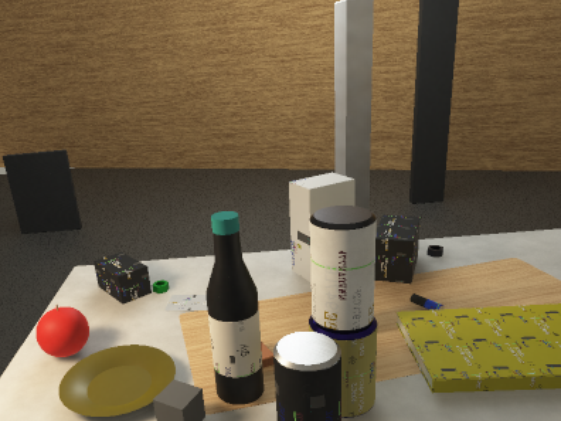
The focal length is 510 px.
Give the 3D distance separating the spot at [303, 180] and the plate located at [116, 380]. Use metres. Use a full sentence.
Measured in 3D, the distance from the spot at [303, 180] to the plate located at [116, 380] is 0.456 m.
whether the plate located at [116, 380] is farther from the viewer than the box located at [397, 248]
Write 1 for yes and 0 for no.
0
Camera-to-card located at [187, 302] range, in metres? Use a full sentence.
Looking through the camera, the card located at [187, 302] is about 0.844 m away.
From this vantage point, how far off is the spot at [234, 302], in metres? Use a full sentence.
The distance from the camera to the spot at [234, 302] is 0.554 m.
How far does the camera sit from the spot at [364, 238], in metres? Use a full sentence.
From where the picture was taken, the spot at [364, 238] is about 0.513 m away.
Given the spot at [82, 271] and the spot at [71, 347], return the one closer to the camera. Use a full sentence.
Of the spot at [82, 271] and the spot at [71, 347], the shallower in depth is the spot at [71, 347].
need distance the box located at [397, 248] to the card located at [187, 302]
Use metres. Use a full sentence.
Between the box located at [397, 248] and the card located at [187, 302], the distance is 0.361 m.
Quick sanity check: the spot at [145, 416] more than 0.4 m out from the camera? Write 1 for yes and 0 for no.
1
